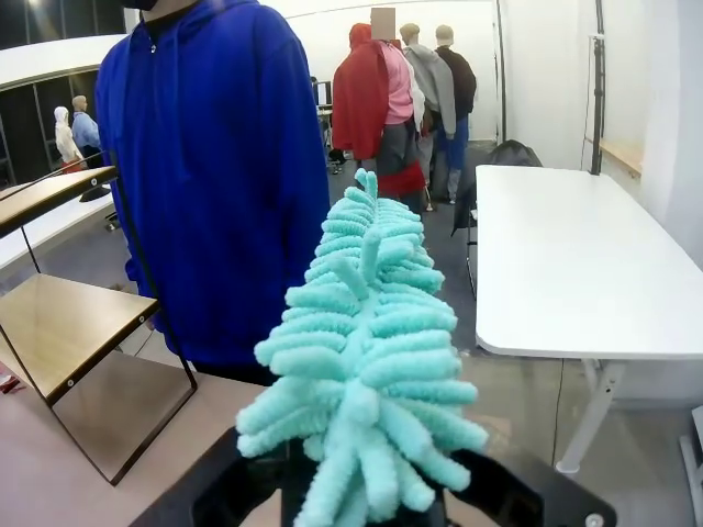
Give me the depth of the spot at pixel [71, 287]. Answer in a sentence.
The spot at pixel [71, 287] sits about 530 mm away.
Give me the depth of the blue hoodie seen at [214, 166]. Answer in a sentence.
The blue hoodie seen at [214, 166] sits about 604 mm away.
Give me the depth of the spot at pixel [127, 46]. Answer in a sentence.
The spot at pixel [127, 46] sits about 564 mm away.
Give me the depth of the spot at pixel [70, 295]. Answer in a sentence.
The spot at pixel [70, 295] sits about 505 mm away.
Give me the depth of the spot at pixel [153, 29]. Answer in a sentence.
The spot at pixel [153, 29] sits about 541 mm away.
